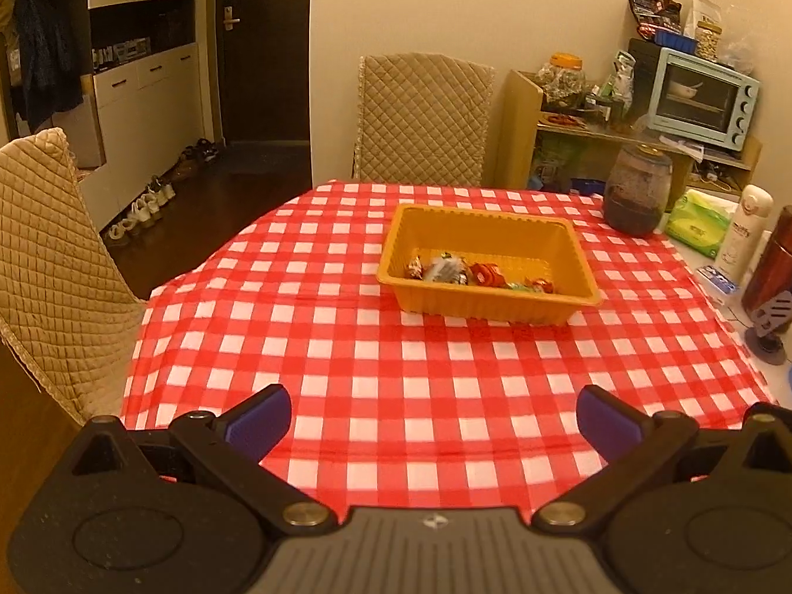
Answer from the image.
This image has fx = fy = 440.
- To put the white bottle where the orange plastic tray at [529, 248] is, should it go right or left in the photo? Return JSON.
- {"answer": "left"}
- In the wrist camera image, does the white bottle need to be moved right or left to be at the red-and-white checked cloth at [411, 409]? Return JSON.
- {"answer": "left"}
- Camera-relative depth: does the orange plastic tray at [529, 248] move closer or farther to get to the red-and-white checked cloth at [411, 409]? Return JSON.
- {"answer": "closer"}
